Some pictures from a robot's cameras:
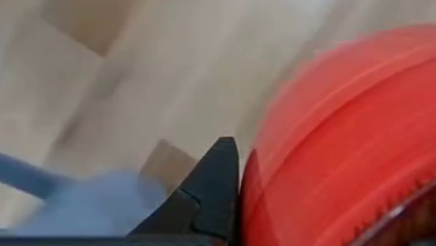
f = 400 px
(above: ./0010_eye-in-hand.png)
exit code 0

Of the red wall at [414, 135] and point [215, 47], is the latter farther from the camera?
Yep
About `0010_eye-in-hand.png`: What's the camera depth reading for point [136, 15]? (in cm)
19 centimetres
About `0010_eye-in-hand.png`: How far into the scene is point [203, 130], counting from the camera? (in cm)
20 centimetres
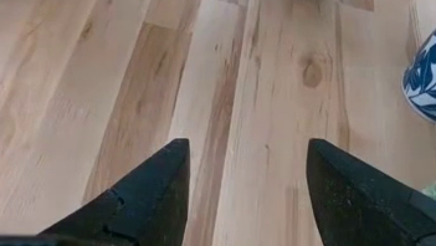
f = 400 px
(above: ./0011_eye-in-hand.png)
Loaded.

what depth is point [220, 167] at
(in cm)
29 centimetres
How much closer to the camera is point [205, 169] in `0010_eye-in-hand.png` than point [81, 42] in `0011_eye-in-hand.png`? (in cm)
23 centimetres
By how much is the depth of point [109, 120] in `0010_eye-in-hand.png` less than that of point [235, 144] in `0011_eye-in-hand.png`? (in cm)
10 centimetres
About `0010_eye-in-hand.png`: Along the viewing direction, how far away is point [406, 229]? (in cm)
4 centimetres
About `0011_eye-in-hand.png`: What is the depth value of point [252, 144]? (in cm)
31 centimetres
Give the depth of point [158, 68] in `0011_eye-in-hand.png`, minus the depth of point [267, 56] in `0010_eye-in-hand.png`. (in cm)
12 centimetres
